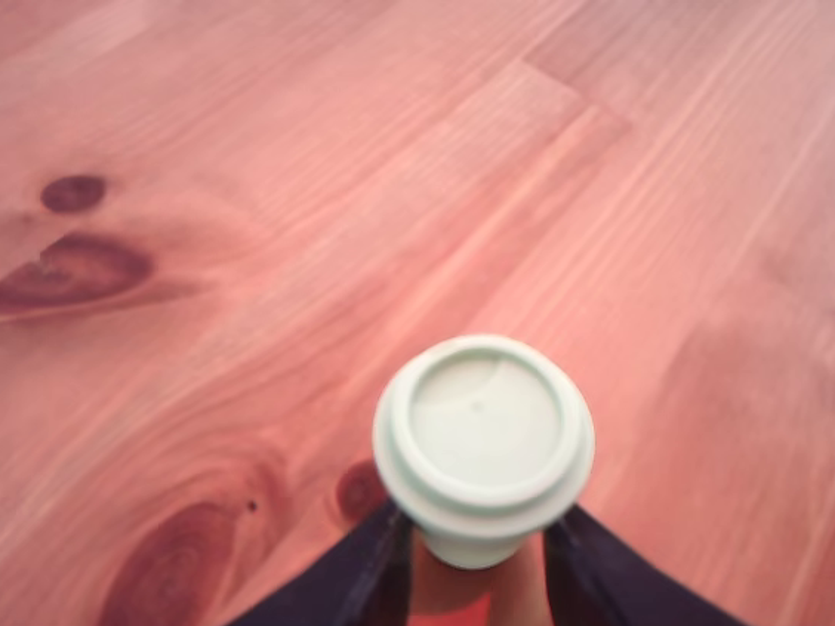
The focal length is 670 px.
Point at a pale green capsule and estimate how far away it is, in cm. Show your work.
Pixel: (483, 441)
Opposite edges: (418, 356), (546, 527)
Apparent span = sqrt((546 - 418)**2 + (527 - 356)**2) = 214 px
Real span ~ 3.5 cm
Distance = focal length * real span / apparent span = 670 * 3.5 / 214 = 11.0 cm
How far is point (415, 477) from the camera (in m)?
0.102
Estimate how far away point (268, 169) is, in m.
0.185
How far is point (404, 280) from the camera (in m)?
0.172
